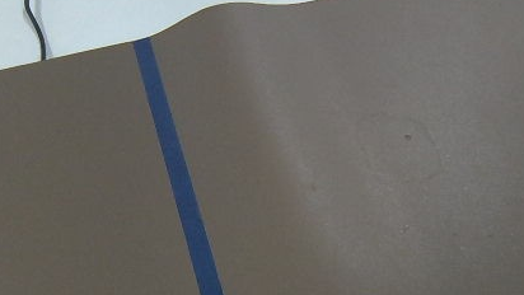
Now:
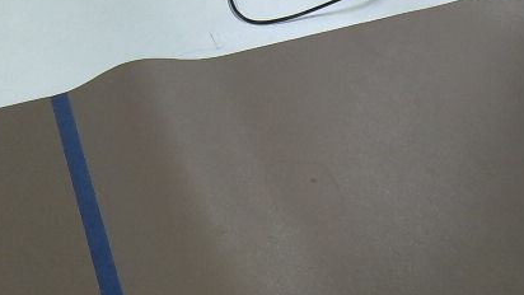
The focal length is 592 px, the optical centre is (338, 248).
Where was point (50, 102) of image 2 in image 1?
[132, 47]
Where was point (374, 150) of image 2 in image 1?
[472, 106]
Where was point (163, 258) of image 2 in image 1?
[251, 213]
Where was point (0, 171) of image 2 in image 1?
[84, 117]
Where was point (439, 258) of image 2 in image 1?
out of view
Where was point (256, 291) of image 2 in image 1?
[348, 252]
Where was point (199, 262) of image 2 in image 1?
[288, 219]
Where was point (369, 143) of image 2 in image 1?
[467, 97]
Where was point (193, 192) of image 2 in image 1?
[281, 145]
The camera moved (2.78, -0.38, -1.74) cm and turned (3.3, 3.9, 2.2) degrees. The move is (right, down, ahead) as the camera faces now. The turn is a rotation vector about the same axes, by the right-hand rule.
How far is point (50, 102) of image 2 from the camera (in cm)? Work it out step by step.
In image 1: (132, 47)
Lens distortion: small
Without the rotation = (132, 47) rotated by (-3.3, -3.9, -2.2) degrees = (83, 88)
Parallax in x = 83 - 50 = 33 px
Pixels from centre = 83 - 338 = -255 px
Depth = (focal length · move right - pixels from centre · move ahead) / parallax = (592 · 2.78 - (-255) · (-1.74)) / 33 = (1645.76 - 443.7) / 33 = 1202.06 / 33 = 36.4 cm
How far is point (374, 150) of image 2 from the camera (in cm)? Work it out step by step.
In image 1: (472, 106)
Lens distortion: small
Without the rotation = (472, 106) rotated by (-3.3, -3.9, -2.2) degrees = (424, 139)
Parallax in x = 424 - 374 = 50 px
Pixels from centre = 424 - 338 = 86 px
Depth = (focal length · move right - pixels from centre · move ahead) / parallax = (592 · 2.78 - 86 · (-1.74)) / 50 = (1645.76 - (-149.64)) / 50 = 1795.4 / 50 = 35.9 cm
